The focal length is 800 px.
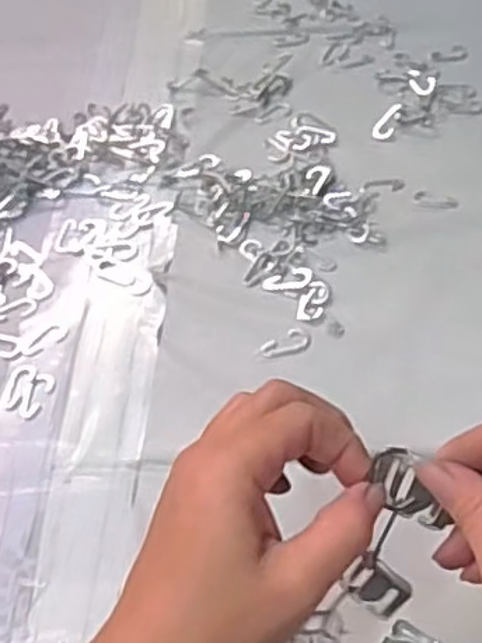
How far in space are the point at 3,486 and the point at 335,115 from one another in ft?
1.48

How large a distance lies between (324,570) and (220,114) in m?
0.60

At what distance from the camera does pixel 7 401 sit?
1.951 feet

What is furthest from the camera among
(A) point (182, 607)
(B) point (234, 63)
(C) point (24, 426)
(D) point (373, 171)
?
(B) point (234, 63)

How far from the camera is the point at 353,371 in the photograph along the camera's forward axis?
584 millimetres

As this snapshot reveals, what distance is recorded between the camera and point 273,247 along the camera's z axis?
26.22 inches

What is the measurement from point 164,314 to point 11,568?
0.726 ft

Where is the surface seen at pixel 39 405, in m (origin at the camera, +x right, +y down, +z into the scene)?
(-0.144, 0.062, 0.592)

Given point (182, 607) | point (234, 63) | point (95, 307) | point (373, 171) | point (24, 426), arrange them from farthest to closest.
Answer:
1. point (234, 63)
2. point (373, 171)
3. point (95, 307)
4. point (24, 426)
5. point (182, 607)

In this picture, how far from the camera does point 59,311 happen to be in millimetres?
650

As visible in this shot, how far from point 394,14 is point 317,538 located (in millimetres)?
734

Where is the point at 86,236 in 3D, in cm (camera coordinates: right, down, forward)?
(-12.9, -7.0, 70.0)

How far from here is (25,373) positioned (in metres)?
0.61

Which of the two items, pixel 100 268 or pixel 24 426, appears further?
pixel 100 268

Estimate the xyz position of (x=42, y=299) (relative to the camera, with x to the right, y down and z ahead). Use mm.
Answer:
(-157, -16, 662)

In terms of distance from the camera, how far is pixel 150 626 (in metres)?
0.26

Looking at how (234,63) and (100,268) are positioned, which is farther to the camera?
(234,63)

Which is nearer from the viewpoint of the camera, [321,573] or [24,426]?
[321,573]

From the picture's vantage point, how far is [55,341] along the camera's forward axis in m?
0.63

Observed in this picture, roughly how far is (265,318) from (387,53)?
360 millimetres

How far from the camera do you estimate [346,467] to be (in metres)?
0.30

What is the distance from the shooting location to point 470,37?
82.7 cm

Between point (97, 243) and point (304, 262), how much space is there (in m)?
0.18
